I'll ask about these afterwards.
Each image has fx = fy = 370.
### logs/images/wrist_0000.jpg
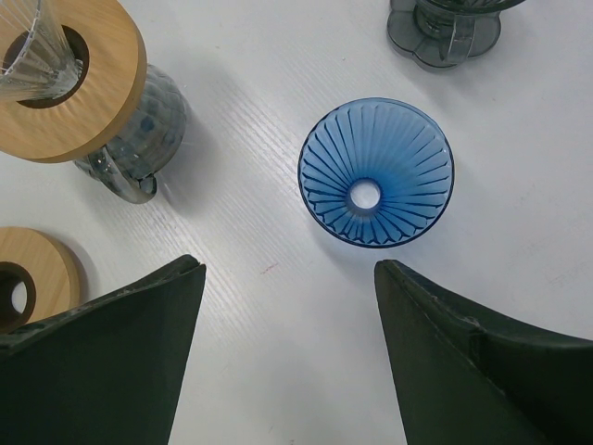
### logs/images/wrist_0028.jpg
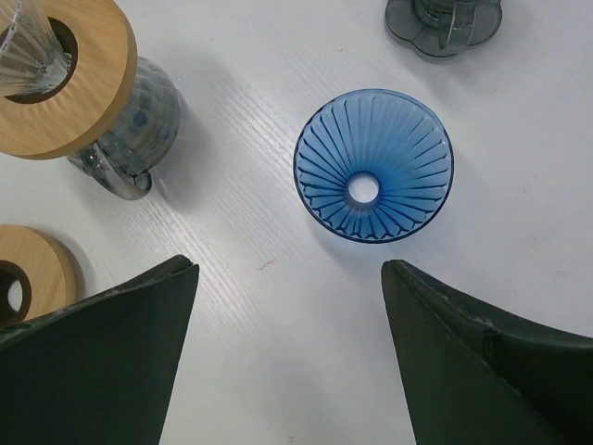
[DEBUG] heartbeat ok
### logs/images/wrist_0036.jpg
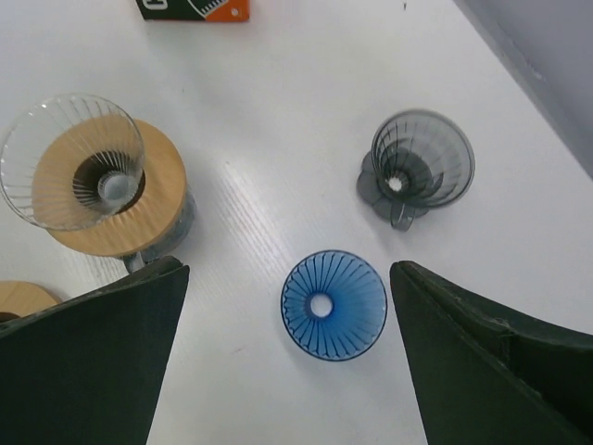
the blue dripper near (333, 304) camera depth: 39 centimetres
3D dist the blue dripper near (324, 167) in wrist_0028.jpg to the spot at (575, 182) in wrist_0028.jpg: 20 centimetres
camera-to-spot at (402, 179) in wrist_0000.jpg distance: 26 centimetres
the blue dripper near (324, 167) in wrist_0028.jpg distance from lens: 26 centimetres
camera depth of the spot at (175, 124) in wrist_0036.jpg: 42 centimetres
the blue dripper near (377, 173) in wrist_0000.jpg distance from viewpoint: 28 centimetres
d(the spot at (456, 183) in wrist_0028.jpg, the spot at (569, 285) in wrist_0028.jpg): 11 centimetres
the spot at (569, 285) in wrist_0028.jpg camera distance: 27 centimetres
